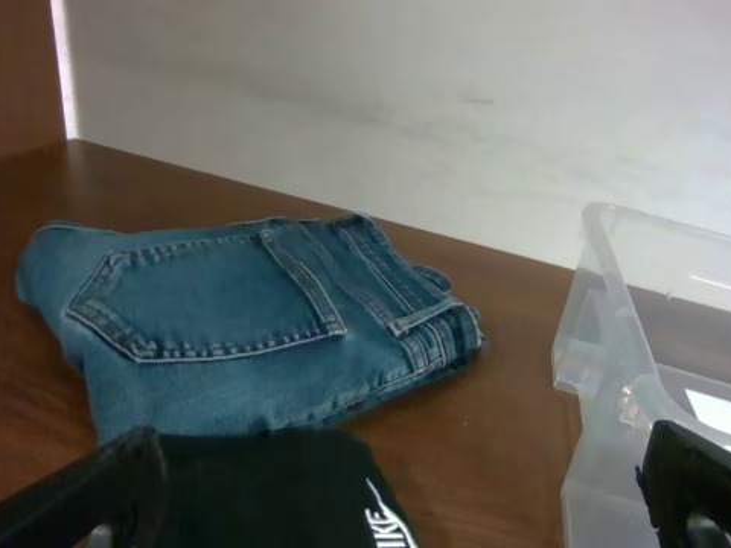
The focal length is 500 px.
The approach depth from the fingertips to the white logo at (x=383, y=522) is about four inches.
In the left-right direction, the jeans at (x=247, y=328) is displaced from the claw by four inches left.
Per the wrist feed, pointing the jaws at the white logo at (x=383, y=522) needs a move down.
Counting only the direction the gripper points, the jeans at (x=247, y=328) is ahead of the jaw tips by eight inches.
